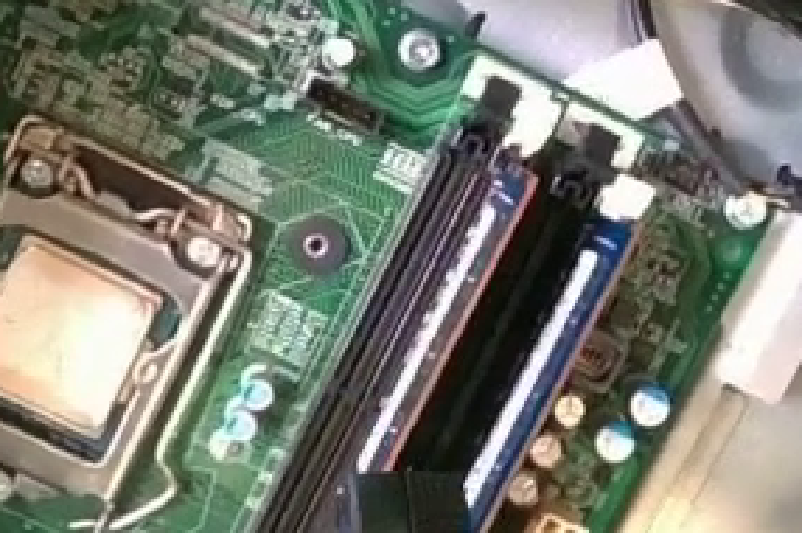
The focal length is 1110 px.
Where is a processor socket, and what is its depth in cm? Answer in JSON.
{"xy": [68, 329], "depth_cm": 21.8}
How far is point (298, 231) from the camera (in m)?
0.22
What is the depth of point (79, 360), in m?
0.22
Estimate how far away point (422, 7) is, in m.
0.22
